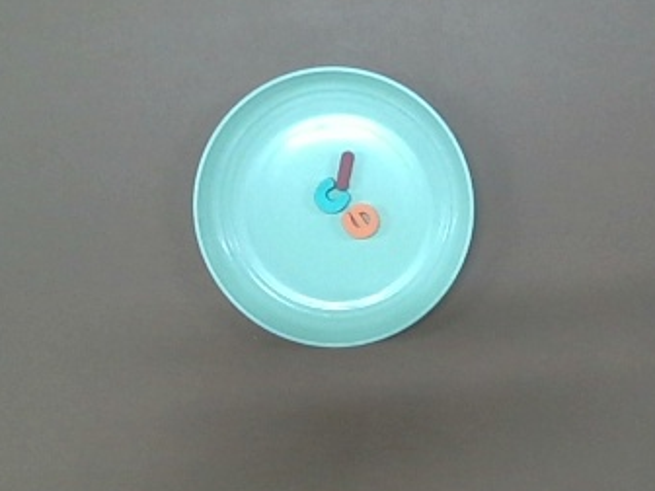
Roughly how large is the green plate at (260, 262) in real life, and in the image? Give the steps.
Physical size ≈ 19.7 cm
Edges: (193, 207), (474, 207)
Size in the image = 474 - 193 = 281 px
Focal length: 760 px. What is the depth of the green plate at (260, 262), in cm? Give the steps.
Depth = focal length · physical size / size in the image = 760 · 19.7 / 281 = 53.3 cm
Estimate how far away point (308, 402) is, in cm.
57.2
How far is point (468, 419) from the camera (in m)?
0.57
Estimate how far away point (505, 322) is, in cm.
56.1
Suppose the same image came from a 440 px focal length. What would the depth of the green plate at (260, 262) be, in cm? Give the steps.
Depth = focal length · physical size / size in the image = 440 · 19.7 / 281 = 30.8 cm
